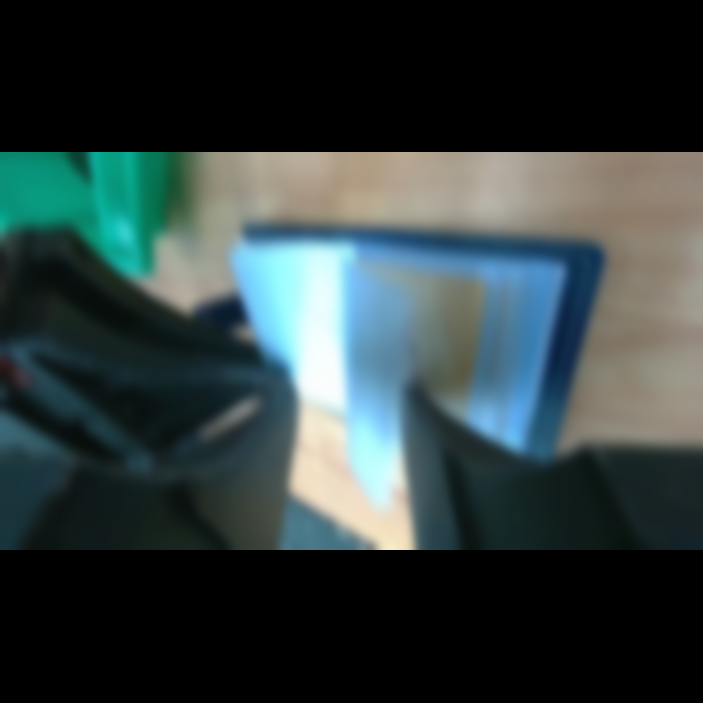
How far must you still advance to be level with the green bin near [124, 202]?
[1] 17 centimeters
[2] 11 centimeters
2
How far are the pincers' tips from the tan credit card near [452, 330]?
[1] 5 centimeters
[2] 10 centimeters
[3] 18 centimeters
1
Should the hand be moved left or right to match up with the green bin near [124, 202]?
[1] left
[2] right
1
